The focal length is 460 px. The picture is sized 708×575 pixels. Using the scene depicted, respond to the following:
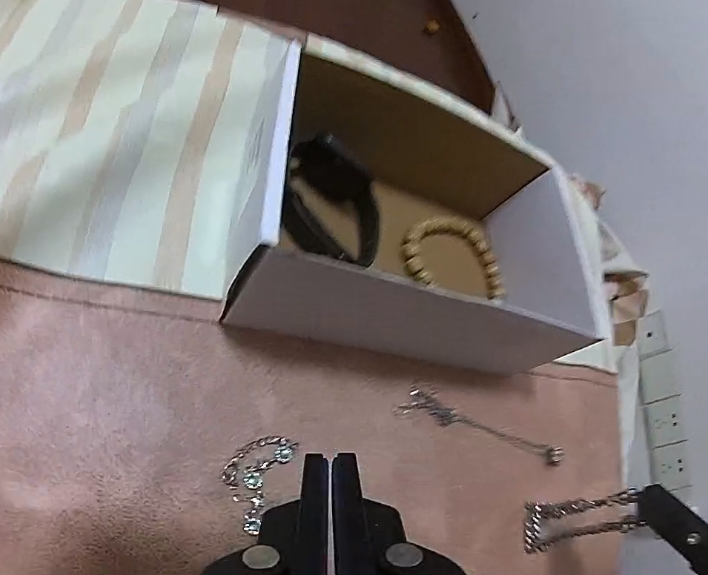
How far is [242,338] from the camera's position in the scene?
195mm

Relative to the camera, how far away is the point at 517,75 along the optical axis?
1250 millimetres

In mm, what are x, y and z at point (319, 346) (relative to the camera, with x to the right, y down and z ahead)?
(-16, 28, 212)

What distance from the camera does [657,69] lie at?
0.798 meters

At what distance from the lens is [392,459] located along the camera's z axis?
20.4 centimetres

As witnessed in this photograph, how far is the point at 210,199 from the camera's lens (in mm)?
216

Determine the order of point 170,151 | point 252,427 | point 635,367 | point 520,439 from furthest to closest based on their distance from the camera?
1. point 635,367
2. point 520,439
3. point 170,151
4. point 252,427

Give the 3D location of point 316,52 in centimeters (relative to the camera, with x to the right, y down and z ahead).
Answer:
(-1.6, -11.5, 20.0)

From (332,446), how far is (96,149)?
176mm

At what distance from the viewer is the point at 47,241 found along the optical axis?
0.161m

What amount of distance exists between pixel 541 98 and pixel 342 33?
60.0 centimetres

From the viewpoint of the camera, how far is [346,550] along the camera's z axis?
7.6cm

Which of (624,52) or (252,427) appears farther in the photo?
(624,52)

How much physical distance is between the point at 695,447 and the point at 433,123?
79.7 cm

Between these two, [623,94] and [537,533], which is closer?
[537,533]

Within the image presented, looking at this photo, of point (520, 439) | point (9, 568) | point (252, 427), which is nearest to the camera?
point (9, 568)

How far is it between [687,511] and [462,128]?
0.228 m

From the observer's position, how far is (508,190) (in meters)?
0.288

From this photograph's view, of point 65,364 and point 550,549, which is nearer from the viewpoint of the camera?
point 65,364

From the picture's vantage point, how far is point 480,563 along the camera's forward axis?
20.1cm

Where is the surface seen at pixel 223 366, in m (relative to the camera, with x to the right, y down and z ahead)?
(-0.055, 0.033, 0.185)

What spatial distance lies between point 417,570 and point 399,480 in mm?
141

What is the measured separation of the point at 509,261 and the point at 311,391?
162 mm
